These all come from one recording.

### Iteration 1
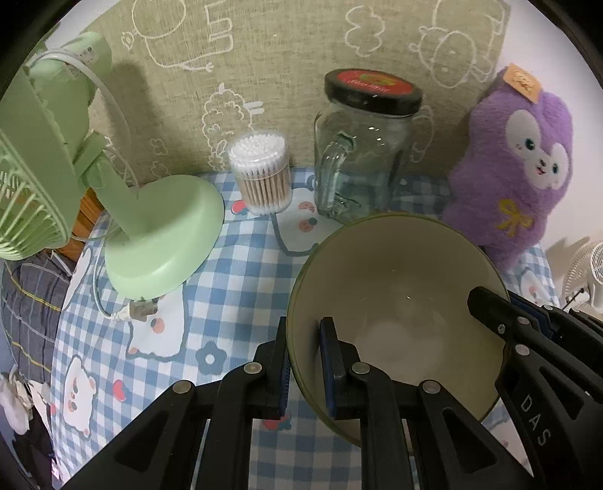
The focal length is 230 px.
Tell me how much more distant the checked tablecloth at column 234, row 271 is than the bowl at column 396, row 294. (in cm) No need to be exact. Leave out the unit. 6

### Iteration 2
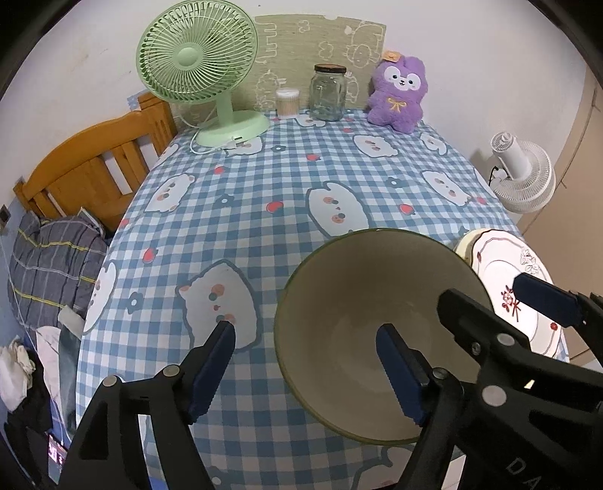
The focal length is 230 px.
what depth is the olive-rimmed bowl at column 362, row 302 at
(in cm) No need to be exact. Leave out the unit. 15
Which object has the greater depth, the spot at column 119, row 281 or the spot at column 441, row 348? spot at column 119, row 281
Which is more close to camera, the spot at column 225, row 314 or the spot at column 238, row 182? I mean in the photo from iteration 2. spot at column 225, row 314
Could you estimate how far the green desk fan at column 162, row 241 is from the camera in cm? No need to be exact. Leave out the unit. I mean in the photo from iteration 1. 21
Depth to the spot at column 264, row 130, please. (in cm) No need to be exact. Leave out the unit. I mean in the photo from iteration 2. 44
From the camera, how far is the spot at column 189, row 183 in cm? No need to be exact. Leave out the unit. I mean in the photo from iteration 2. 34
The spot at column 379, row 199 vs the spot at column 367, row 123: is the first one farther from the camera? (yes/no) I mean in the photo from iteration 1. yes
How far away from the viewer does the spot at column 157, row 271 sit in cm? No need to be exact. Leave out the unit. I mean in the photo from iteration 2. 24
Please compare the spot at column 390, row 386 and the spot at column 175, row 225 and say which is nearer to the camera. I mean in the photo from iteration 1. spot at column 390, row 386
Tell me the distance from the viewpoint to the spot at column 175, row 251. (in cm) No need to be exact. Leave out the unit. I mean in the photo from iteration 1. 20
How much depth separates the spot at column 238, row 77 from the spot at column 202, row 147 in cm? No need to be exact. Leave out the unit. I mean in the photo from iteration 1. 8
